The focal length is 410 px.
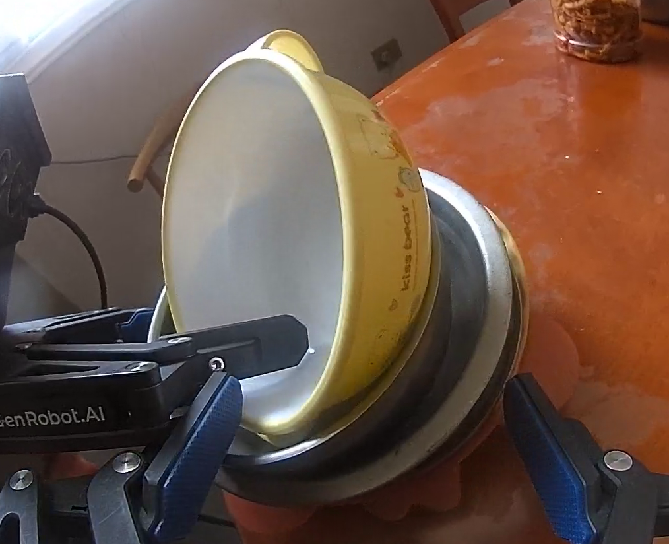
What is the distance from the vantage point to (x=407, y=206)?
0.10 m

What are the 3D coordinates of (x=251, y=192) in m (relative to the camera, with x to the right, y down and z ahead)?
(-0.034, -0.032, 0.160)

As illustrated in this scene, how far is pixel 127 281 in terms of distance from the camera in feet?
3.06

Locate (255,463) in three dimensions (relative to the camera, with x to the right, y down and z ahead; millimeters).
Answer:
(-26, 60, 116)

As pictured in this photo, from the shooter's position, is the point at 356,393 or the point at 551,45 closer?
the point at 356,393

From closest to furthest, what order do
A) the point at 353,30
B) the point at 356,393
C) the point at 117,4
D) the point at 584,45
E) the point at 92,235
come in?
the point at 356,393 < the point at 584,45 < the point at 117,4 < the point at 92,235 < the point at 353,30

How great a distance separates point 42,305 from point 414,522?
3.213 ft

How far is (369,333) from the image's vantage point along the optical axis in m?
0.09

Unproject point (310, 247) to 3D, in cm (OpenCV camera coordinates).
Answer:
(-0.9, -0.9, 15.6)

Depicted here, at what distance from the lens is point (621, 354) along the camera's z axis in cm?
14.8

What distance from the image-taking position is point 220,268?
16.5 cm

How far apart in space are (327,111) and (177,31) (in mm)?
937

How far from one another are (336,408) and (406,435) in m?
0.02

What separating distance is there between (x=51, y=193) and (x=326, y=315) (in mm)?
894

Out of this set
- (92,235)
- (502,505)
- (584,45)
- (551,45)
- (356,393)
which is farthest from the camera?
(92,235)

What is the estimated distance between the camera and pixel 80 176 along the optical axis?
2.546 feet

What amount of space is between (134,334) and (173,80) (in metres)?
0.85

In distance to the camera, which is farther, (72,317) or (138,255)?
(138,255)

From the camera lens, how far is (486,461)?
149 millimetres

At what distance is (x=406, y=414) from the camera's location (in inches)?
4.28

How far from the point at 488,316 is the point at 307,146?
87 mm

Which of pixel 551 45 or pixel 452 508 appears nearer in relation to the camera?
pixel 452 508

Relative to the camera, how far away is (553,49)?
0.33m
